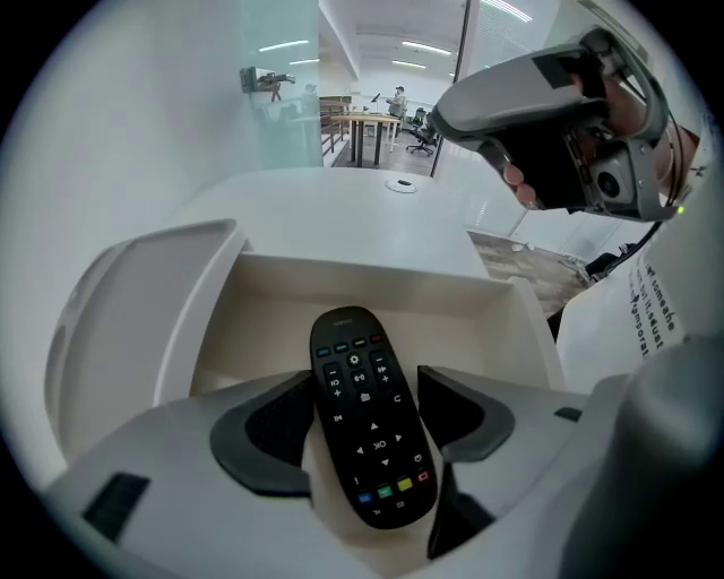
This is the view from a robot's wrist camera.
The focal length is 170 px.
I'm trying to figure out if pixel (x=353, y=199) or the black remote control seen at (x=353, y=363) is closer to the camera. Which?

The black remote control seen at (x=353, y=363)

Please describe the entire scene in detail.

A black remote control with coloured buttons lies between the dark-tipped jaws of a gripper, above an open, pale drawer or tray. A white surface extends behind it, and a hand at the right holds a second grey gripper device. In the background, beyond a glass partition, there is a room with a wooden table, an office chair and a person standing.

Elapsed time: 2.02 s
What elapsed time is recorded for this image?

2.02 s

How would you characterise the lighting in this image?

Bright indoor lighting from ceiling lights.

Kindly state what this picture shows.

The picture shows a gripper positioned around a black remote control over an open pale drawer or tray, with an office-like room in the background.

